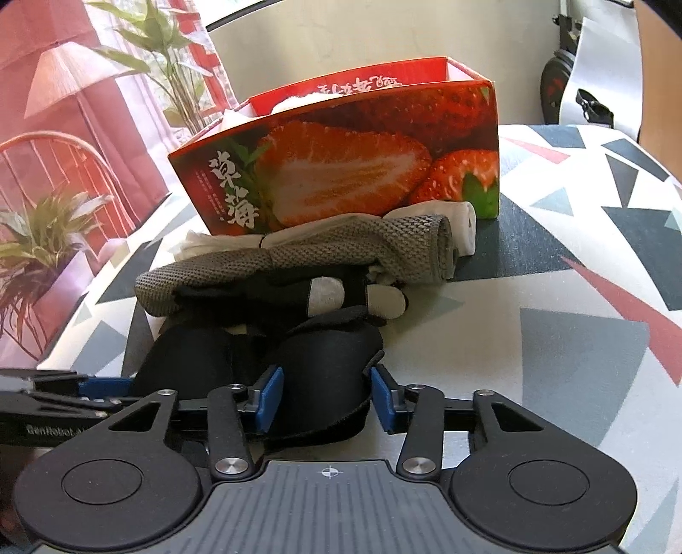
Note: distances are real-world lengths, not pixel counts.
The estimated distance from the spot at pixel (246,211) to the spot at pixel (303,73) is 1474 mm.
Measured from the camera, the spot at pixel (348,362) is 151 mm away.
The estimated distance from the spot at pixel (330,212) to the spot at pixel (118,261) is 398 mm.
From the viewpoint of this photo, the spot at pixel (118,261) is 460 mm away.
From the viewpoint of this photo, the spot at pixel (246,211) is 312 mm away.
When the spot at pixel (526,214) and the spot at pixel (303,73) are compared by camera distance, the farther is the spot at pixel (303,73).
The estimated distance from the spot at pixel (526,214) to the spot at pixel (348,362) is 235 mm.
